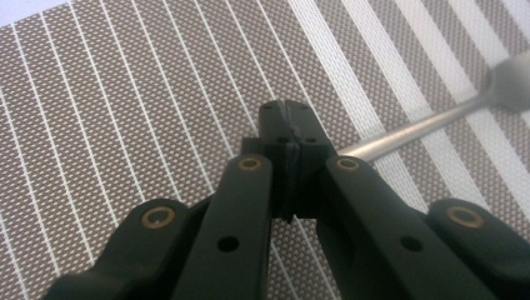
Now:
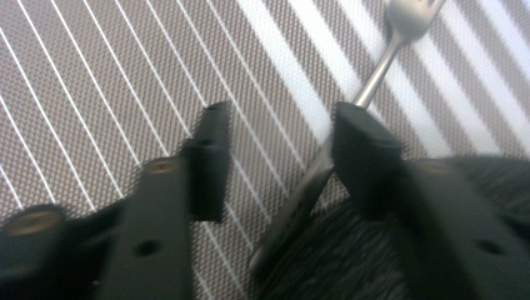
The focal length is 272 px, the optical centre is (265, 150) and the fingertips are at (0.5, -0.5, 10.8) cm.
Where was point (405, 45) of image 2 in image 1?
[505, 109]
